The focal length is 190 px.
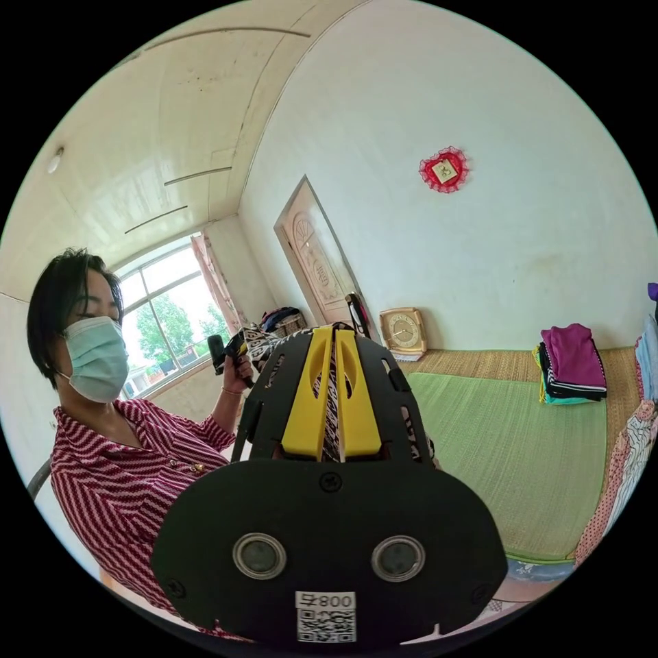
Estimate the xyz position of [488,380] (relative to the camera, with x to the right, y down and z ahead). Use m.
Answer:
(0.887, 0.242, 0.852)

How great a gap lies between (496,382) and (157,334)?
4.178m

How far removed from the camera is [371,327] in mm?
1867

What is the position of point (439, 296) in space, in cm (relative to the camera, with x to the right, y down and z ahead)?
(75.5, -27.9, 119.3)

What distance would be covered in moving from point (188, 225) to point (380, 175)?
3414 mm

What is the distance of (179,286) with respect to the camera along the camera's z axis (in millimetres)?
2723

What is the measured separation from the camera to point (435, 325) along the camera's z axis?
1.322m

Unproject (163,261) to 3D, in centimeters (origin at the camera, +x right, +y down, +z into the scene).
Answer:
(-303.2, -136.6, 255.4)

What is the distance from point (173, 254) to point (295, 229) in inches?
97.44

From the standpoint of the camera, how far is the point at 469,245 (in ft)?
2.850

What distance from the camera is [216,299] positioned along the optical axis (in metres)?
2.973

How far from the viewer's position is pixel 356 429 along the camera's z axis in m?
0.066

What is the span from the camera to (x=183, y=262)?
108.63 inches

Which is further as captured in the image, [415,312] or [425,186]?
[415,312]

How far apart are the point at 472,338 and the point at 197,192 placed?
3.762 meters

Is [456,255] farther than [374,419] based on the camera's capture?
Yes

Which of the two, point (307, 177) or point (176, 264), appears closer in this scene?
point (307, 177)

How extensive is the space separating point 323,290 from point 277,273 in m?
1.086

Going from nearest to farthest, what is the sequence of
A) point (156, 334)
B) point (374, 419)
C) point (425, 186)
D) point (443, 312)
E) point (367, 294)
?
point (374, 419) → point (425, 186) → point (443, 312) → point (367, 294) → point (156, 334)

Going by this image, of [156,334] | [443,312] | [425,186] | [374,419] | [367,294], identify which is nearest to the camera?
[374,419]

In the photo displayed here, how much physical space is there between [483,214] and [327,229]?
140.0 centimetres

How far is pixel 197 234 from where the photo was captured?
9.302 ft

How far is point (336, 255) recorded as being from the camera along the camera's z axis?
1843mm
